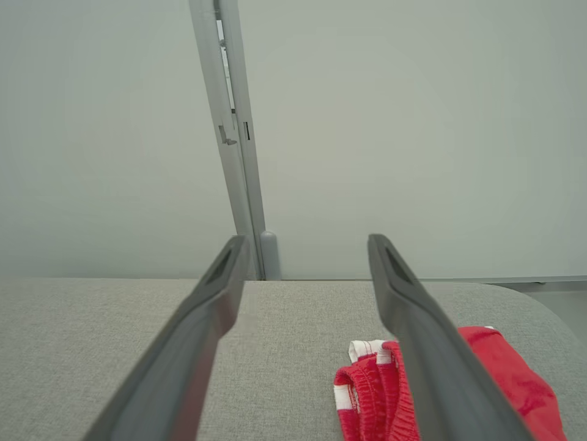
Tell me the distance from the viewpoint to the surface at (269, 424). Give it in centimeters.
About 24.8 centimeters.
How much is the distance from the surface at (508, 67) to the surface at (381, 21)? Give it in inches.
About 9.2 inches.
